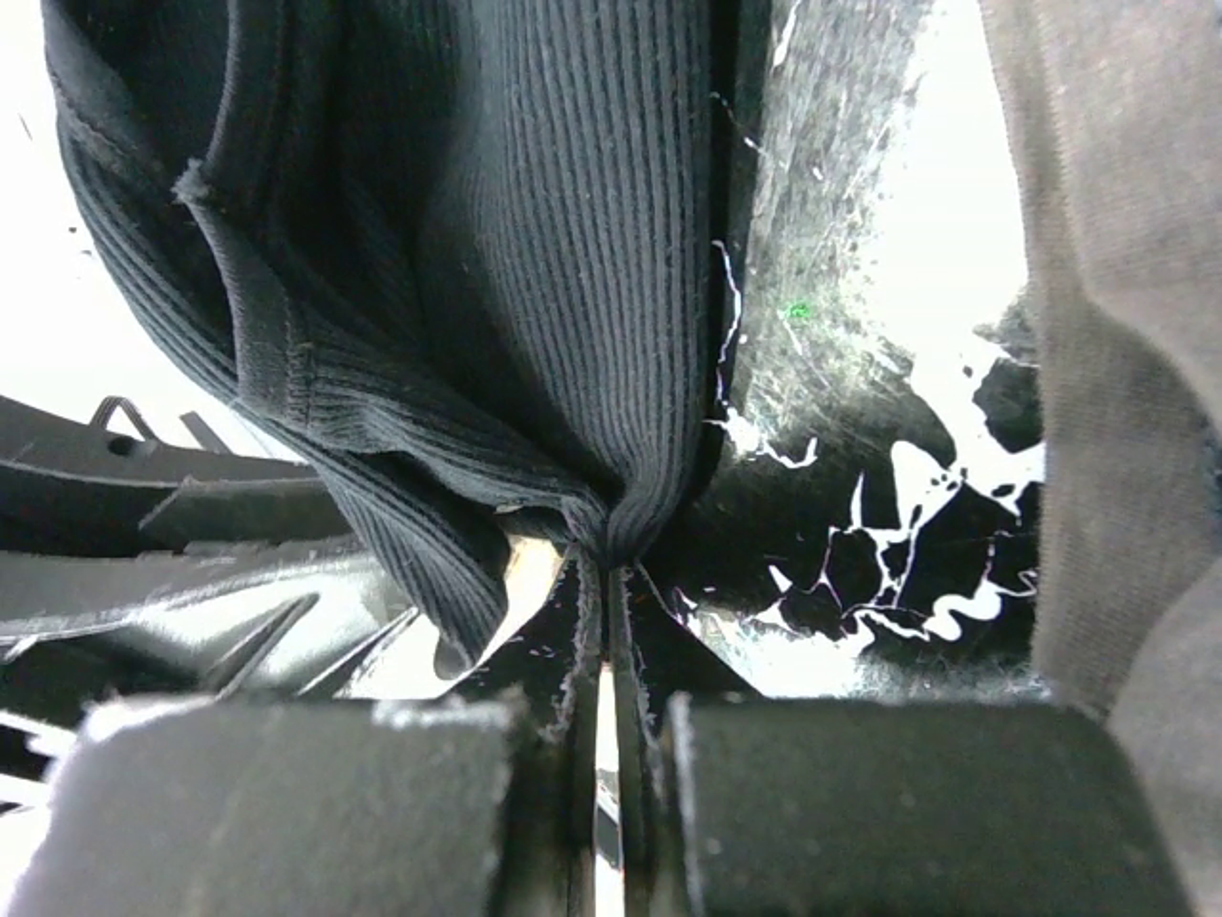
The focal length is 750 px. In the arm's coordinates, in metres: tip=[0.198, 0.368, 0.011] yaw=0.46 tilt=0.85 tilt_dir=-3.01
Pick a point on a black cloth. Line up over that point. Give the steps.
Black cloth: pixel (405, 224)
Where the gripper would land: (620, 557)
Offset right in the picture ≈ -0.032 m
Offset up in the picture ≈ 0.064 m
Picture right, in the arm's axes = (cos(yaw), sin(yaw)) = (cos(0.46), sin(0.46)) = (0.896, 0.444)
Picture up, in the arm's axes = (-sin(yaw), cos(yaw)) = (-0.444, 0.896)
Move = offset right · picture right + offset up · picture up = -0.032 · (0.896, 0.444) + 0.064 · (-0.444, 0.896) = (-0.057, 0.043) m
Goal = tip + move = (0.198, 0.368) + (-0.057, 0.043) = (0.141, 0.411) m
Length of the move = √((-0.057)² + 0.043²) = 0.071 m
Lined up already (within 0.02 m)? 0.071 ≥ 0.02, so no
